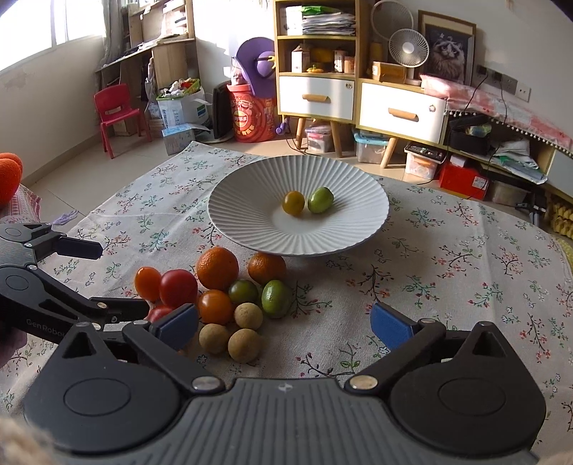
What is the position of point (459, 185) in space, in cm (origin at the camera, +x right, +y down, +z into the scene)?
(74.9, -21.1, 97.2)

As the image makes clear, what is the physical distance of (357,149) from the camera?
1.226m

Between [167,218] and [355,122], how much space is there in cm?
97.1

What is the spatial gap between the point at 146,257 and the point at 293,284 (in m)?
0.181

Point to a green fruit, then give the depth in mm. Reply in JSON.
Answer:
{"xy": [320, 200], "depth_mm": 317}

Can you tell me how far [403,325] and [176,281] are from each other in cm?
19.6

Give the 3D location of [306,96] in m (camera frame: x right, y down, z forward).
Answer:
(0.089, -0.609, 1.085)

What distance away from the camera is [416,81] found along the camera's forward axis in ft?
3.020

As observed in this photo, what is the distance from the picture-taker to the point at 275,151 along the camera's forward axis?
1.299 meters

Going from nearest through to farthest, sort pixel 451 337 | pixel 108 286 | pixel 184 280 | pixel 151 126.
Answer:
pixel 451 337 < pixel 184 280 < pixel 108 286 < pixel 151 126

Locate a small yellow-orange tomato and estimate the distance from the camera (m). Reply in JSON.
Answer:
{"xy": [294, 202], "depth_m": 0.319}

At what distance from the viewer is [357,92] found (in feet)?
3.195

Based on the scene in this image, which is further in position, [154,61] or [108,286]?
[154,61]

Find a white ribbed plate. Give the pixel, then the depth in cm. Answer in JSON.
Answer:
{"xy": [233, 222], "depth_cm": 28.3}

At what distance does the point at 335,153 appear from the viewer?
126.0 centimetres

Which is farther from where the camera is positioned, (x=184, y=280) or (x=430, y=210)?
(x=430, y=210)

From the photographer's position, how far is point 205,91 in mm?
1581

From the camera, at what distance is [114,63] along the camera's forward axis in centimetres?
144.4

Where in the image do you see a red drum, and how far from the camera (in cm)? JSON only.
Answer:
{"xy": [249, 115], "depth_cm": 131.8}

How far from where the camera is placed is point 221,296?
21.7 centimetres

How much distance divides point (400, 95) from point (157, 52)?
146.1 cm
